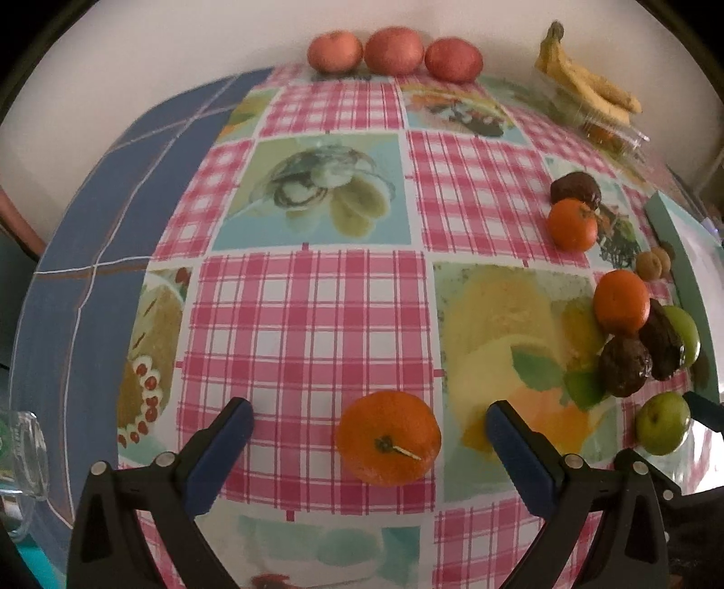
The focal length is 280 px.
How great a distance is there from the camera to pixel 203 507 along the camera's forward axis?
0.06 m

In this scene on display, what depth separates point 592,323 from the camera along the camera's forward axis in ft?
0.42

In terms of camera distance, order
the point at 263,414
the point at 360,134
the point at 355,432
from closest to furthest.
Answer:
1. the point at 355,432
2. the point at 263,414
3. the point at 360,134

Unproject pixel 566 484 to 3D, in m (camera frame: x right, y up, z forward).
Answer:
(0.055, -0.046, 0.052)

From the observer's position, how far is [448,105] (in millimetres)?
206

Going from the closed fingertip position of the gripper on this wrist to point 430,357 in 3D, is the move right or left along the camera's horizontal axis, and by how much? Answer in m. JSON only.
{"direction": "right", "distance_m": 0.029}

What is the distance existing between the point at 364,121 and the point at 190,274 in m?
0.18

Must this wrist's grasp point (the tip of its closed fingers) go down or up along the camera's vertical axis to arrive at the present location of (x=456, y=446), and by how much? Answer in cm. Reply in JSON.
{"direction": "down", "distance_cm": 2.0}

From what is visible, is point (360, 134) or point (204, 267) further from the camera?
point (360, 134)

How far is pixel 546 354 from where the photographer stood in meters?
0.12

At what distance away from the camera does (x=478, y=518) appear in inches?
3.62

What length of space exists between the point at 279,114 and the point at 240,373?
23.2 cm

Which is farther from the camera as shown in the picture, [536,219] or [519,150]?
[519,150]

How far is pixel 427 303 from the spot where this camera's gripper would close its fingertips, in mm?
51

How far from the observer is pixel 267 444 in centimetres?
10.6

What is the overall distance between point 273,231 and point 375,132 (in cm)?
11.9

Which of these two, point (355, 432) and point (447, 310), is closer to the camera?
point (355, 432)

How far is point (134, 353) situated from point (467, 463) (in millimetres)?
184

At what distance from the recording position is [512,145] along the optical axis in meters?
0.18

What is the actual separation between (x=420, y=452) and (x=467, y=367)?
0.168ft

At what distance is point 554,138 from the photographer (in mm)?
199

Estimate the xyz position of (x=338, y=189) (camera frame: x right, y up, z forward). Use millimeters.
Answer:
(-17, 81, 159)

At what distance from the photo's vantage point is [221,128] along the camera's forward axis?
7.94 inches

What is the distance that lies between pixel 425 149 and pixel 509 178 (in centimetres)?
6.7

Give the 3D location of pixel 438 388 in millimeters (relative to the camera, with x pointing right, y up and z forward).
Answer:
(32, -31, 116)

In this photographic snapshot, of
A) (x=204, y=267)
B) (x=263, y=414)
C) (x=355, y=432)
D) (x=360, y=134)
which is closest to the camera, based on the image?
(x=355, y=432)

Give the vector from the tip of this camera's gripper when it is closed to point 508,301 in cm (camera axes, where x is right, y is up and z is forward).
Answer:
(7.4, 4.4, 0.1)
